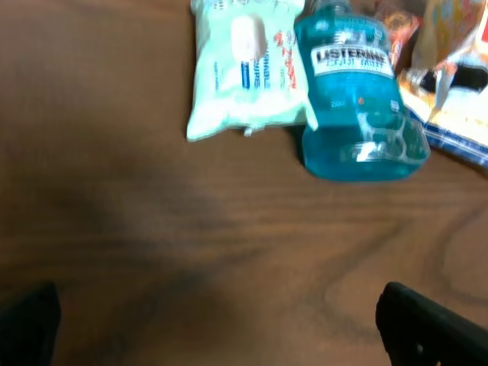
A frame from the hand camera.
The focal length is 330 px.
Drawing a vertical divider line midway between the teal plastic Listerine mouthwash bottle seen at (366,145) and the green wipes pack, which side of it is the green wipes pack on, left or right?
[a] left [b] right
Answer: [a] left
If the teal plastic Listerine mouthwash bottle seen at (366,145) were knocked straight sideways toward the closer of the photo's left and right edges, which edge would it head for, left or right?
[a] left [b] right
Answer: [b] right
Measuring distance in pixels from the image's bottom edge, which of the teal plastic Listerine mouthwash bottle seen at (366,145) or the green wipes pack is farther?
[a] the green wipes pack [b] the teal plastic Listerine mouthwash bottle
Answer: [a] the green wipes pack
